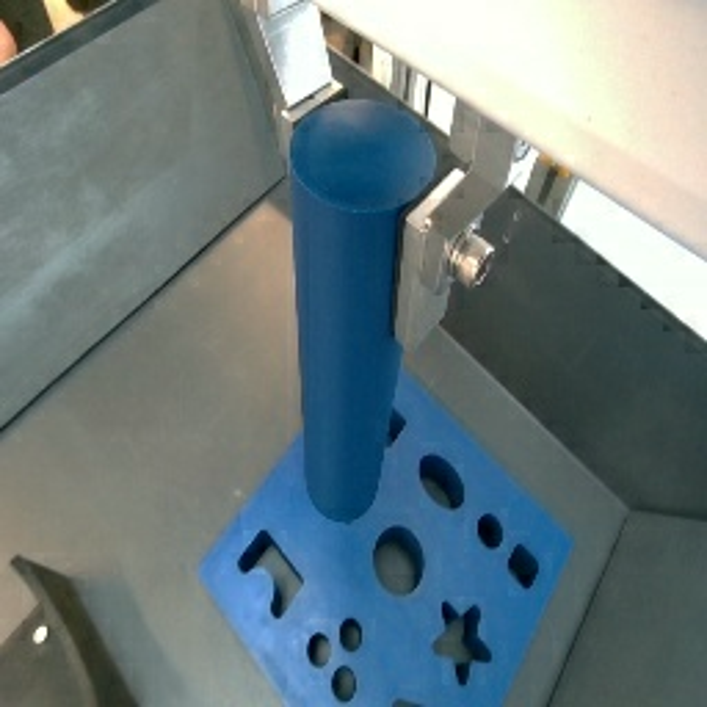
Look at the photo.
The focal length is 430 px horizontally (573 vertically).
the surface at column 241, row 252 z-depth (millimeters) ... 547
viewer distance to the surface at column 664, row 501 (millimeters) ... 401
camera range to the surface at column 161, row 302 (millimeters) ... 517
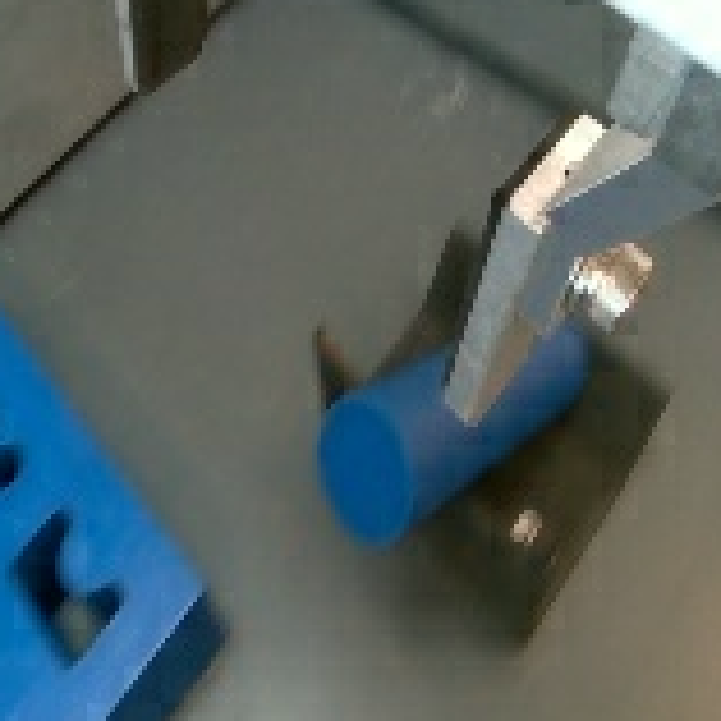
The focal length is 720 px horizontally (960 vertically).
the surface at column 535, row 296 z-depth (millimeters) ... 117
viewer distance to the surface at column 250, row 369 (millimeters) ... 401
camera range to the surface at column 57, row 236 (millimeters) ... 451
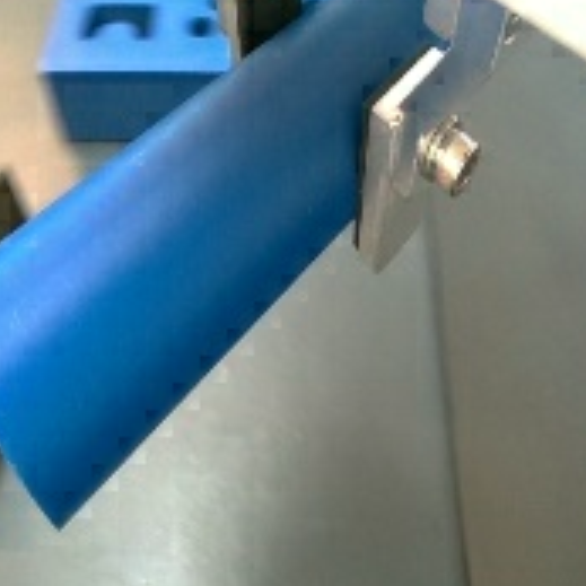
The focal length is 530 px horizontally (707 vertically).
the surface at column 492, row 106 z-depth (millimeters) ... 339
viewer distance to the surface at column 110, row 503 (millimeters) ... 284
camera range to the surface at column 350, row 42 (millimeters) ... 122
